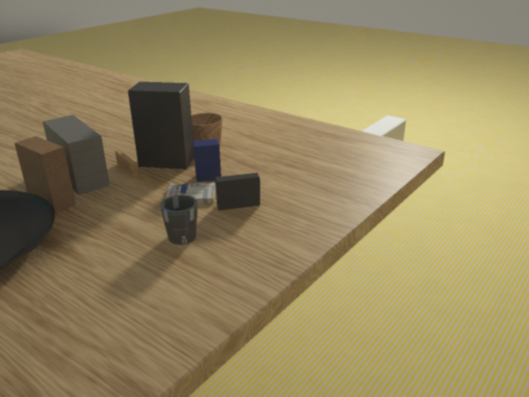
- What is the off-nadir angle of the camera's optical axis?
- 61°
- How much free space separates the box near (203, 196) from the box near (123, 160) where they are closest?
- 7.3 centimeters
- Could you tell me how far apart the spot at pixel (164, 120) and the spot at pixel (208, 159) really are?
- 9.8 centimeters
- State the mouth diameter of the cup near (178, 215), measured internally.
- 4.0 centimeters
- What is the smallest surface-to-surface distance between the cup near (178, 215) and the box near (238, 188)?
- 5.6 centimeters
